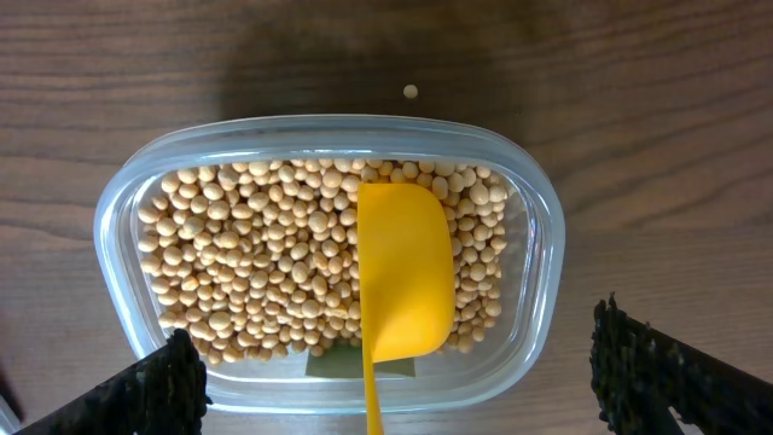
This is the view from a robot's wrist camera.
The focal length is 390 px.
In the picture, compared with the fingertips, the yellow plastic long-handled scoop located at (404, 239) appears higher.
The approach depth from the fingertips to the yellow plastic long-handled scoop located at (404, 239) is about 0.046 m.
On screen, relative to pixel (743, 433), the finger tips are higher.
